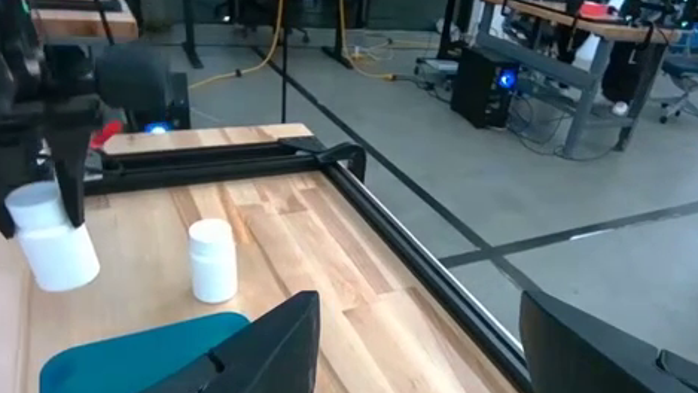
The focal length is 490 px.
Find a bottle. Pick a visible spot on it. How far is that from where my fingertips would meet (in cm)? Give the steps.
Where the fingertips would meet: pixel (432, 316), depth ≈ 10.9 cm
Bottle: pixel (58, 249), depth ≈ 32.7 cm
Ahead = object depth - fingertip depth = 32.7 - 10.9 = 21.8 cm
Right of the fingertips ≈ -23.3 cm
Down from the fingertips ≈ -0.8 cm
Distance = √(ahead² + right² + down²) = √(21.8² + (-23.3)² + (-0.8)²) = 31.9 cm
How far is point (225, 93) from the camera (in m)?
3.578
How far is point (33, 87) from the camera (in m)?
0.271
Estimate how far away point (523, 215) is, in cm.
257.6
